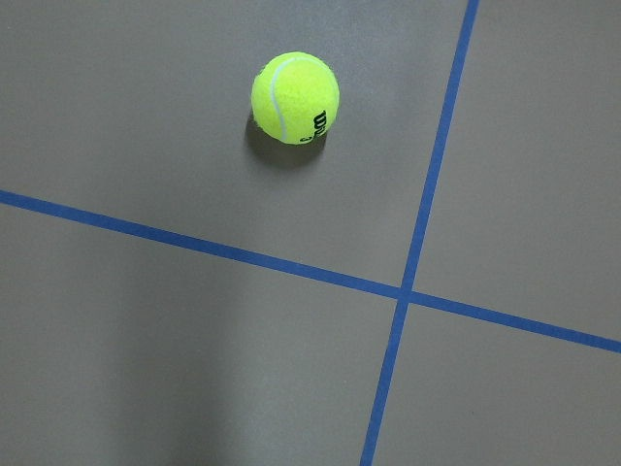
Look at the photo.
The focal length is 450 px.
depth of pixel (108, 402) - 35.6 centimeters
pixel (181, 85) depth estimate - 37.6 centimeters
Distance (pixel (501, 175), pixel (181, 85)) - 28.8 centimeters
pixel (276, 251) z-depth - 37.6 centimeters
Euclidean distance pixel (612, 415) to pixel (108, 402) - 43.4 centimeters
